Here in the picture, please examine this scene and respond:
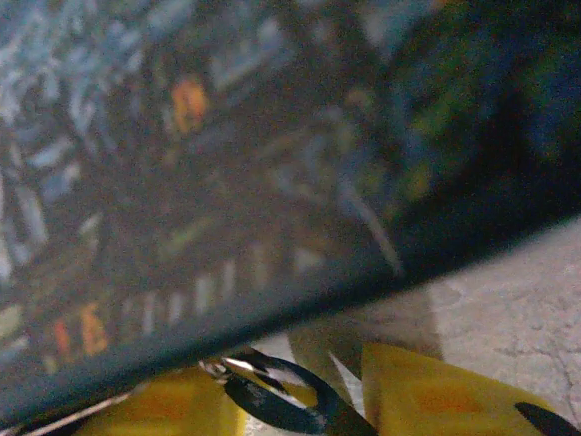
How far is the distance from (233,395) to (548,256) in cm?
6.7

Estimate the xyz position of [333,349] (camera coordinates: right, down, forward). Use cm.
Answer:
(1.1, 3.3, 9.9)

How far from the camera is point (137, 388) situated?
0.072m

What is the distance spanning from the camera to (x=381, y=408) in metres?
0.066

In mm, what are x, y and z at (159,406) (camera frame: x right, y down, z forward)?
(-23, 34, 70)

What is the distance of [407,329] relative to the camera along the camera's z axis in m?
0.090

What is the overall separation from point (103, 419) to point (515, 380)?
7.8cm

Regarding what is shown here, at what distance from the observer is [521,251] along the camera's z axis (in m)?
0.079

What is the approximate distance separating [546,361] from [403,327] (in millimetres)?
29

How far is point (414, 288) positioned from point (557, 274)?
29 millimetres

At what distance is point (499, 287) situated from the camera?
0.265ft

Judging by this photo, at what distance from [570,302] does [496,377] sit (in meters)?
0.022

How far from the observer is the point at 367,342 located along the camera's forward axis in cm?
9.5

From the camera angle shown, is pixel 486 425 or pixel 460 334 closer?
pixel 486 425

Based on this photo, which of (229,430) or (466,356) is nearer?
(229,430)

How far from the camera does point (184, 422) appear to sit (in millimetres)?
62

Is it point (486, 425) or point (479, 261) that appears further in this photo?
point (479, 261)

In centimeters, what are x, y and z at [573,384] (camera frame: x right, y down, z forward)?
(5.5, 3.3, 7.4)

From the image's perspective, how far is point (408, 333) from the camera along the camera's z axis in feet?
0.295

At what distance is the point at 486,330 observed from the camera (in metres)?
0.082
